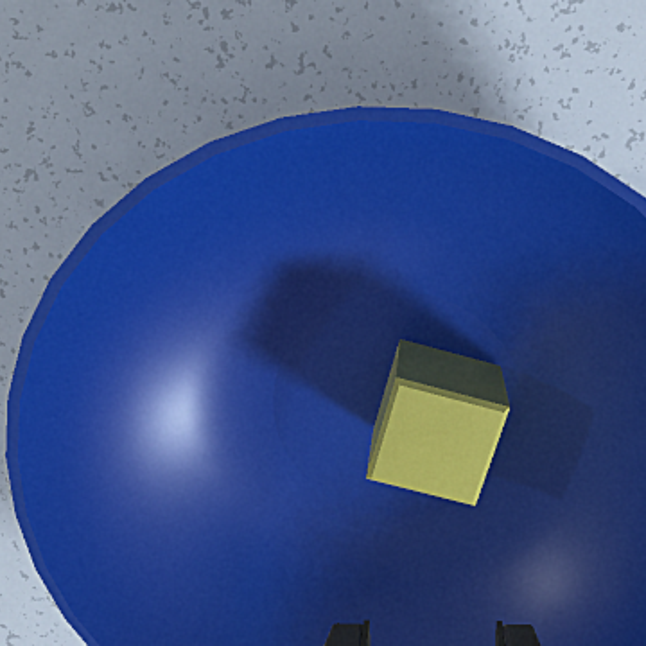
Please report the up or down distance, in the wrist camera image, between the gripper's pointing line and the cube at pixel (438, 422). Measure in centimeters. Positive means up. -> +0.4
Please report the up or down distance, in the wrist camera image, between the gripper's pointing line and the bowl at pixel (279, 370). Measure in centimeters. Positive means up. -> +0.6
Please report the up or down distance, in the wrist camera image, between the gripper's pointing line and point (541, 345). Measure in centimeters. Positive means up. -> +1.5
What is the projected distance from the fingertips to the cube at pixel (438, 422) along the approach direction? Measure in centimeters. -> 8.0
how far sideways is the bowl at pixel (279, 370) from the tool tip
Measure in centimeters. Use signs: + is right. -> -4.9
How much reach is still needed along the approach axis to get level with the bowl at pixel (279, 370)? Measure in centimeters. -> 11.2
